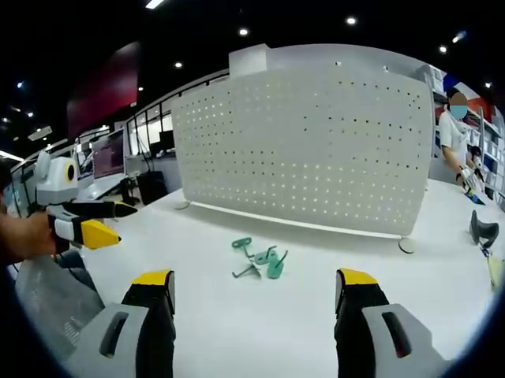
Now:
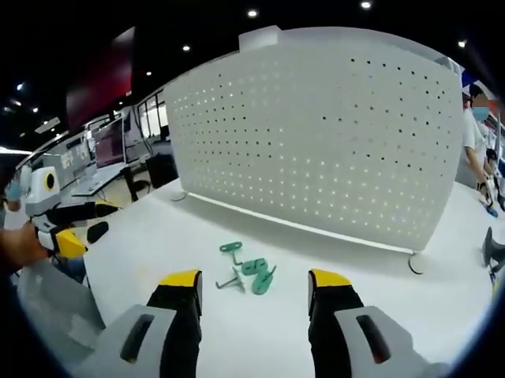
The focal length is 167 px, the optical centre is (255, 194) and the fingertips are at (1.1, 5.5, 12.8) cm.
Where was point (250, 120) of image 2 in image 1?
[252, 132]
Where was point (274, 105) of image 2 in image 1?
[275, 120]
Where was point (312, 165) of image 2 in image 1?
[308, 169]
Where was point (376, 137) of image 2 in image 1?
[360, 142]
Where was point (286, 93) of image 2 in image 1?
[285, 110]
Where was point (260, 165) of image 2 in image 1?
[263, 172]
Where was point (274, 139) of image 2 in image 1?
[274, 149]
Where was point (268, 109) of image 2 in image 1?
[269, 123]
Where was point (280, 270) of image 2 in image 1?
[289, 258]
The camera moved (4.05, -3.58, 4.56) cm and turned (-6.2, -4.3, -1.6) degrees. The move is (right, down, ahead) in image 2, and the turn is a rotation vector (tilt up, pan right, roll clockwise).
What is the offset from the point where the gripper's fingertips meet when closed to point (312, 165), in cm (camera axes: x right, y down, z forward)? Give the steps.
Same point in image 1: (308, 169)
Lens distortion: small
Corrected for the turn = (308, 169) rotated by (6.2, 4.3, 1.6) degrees = (325, 151)
Parallax in y = 151 − 165 = -14 px
Pixels from centre = 151 − 194 = -43 px
Depth = (focal length × move down − pixels from centre × move ahead) ÷ parallax = (167 × (-3.58) − (-43) × 4.56) ÷ (-14) = (-597.86 − (-196.08)) ÷ (-14) = -401.78 ÷ (-14) = 28.7 cm
Right of the camera ≈ 10.3 cm
Down from the camera ≈ -5.3 cm
Offset = (right, down, depth) − fingertips = (10.3, -5.3, 28.7) − (1.1, 5.5, 12.8) = (9.2, -10.8, 15.9) cm
Between the fingers? no
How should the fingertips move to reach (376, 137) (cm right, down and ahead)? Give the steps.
Same point in image 1: (360, 142)
Lens distortion: too large to triangulate
Estimated depth ≈ 19.5 cm
Right of the camera ≈ 18.7 cm
Down from the camera ≈ -8.9 cm
Offset = (right, down, depth) − fingertips = (18.7, -8.9, 19.5) − (1.1, 5.5, 12.8) = (17.6, -14.4, 6.7) cm
Between the fingers? no
